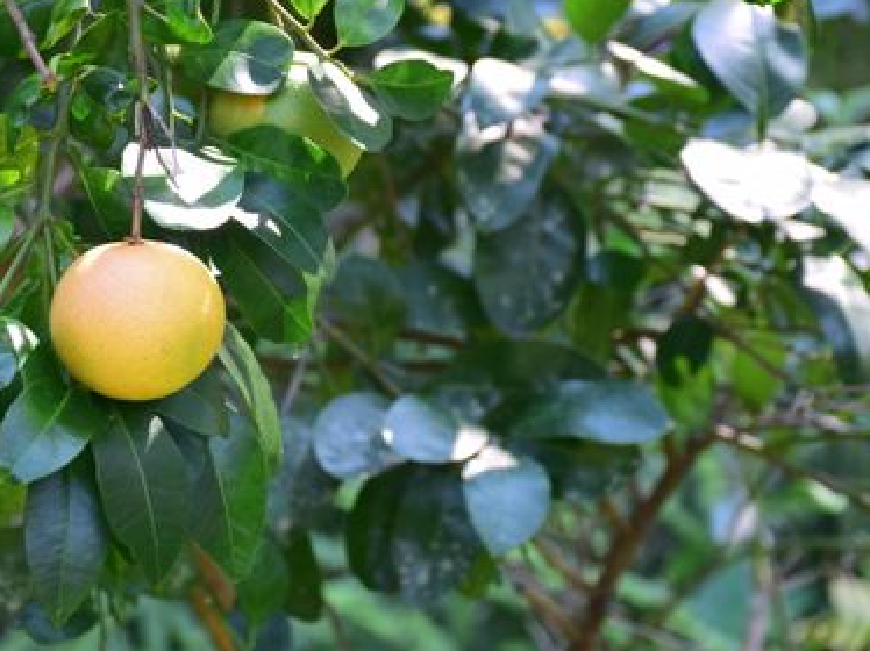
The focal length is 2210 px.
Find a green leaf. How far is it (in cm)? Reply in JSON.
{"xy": [143, 489], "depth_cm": 140.5}
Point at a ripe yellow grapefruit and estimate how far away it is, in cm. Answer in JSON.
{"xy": [136, 319], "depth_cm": 134.8}
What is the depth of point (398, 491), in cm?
191.5
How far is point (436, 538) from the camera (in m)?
1.88
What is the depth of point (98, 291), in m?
1.34
